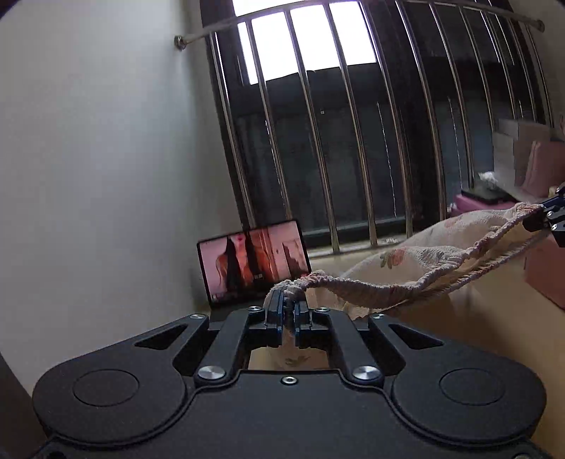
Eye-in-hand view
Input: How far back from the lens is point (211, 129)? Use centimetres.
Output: 88.1cm
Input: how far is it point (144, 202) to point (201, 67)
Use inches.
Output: 24.3in
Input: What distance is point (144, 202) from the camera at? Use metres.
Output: 0.572m
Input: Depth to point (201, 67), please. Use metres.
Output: 0.829m
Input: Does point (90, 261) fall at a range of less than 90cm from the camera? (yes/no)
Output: Yes
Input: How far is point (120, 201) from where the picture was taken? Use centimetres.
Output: 49.2cm
